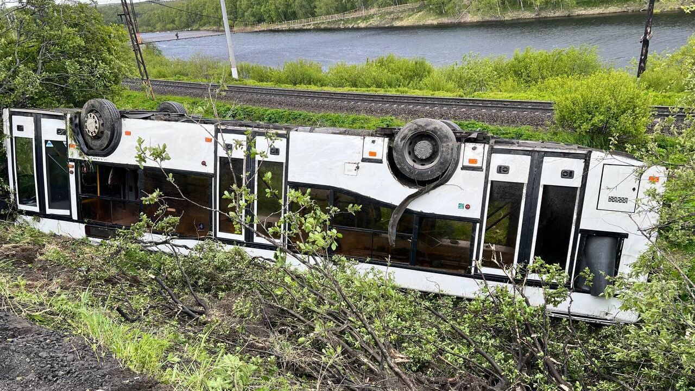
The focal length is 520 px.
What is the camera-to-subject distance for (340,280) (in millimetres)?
6242

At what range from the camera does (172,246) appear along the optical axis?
7105mm

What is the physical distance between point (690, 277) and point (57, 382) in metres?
8.02

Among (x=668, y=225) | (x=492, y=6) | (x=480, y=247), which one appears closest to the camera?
(x=668, y=225)

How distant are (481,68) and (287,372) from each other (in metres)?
20.0

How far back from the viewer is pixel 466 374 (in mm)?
4895

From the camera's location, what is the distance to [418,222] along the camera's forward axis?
7.02 m

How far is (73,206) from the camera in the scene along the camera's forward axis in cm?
877

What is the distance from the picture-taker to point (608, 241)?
6.39 meters

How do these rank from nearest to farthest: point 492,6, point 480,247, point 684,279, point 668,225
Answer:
point 684,279, point 668,225, point 480,247, point 492,6

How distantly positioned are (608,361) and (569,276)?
51.6 inches

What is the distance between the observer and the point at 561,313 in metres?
6.68

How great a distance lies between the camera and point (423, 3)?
193 ft

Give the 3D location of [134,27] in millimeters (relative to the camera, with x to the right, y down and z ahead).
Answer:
(-9343, -7343, 22844)

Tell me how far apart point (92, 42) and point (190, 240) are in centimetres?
838

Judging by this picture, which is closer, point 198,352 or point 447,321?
point 198,352

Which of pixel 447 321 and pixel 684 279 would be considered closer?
pixel 684 279

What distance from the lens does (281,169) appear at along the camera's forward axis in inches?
297

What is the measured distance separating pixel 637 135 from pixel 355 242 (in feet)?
28.1

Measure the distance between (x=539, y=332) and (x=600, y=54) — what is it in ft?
103

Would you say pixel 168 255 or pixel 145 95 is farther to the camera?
pixel 145 95

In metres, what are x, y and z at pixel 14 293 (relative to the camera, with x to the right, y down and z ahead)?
(-3.71, 1.09, 5.81)

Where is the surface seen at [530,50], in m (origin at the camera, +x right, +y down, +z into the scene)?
(8.73, -6.92, 24.91)
